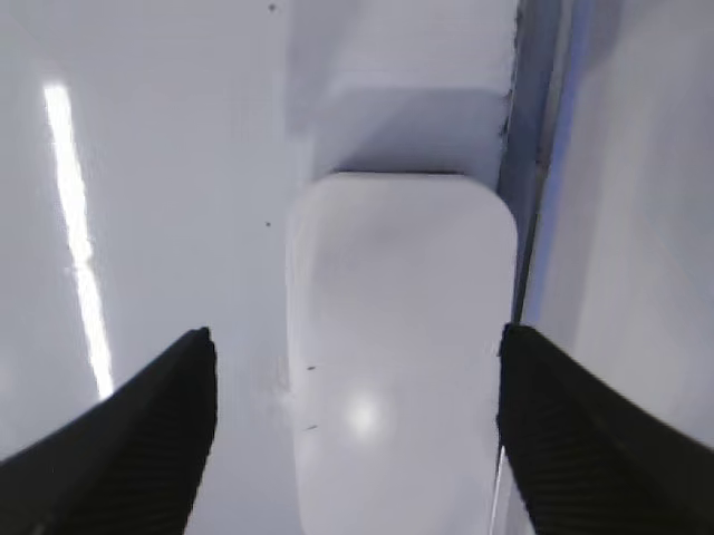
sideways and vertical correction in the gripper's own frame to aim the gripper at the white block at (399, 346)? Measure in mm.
Right 14 millimetres, down 20 millimetres.
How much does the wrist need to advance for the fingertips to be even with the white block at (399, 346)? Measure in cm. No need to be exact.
3 centimetres.
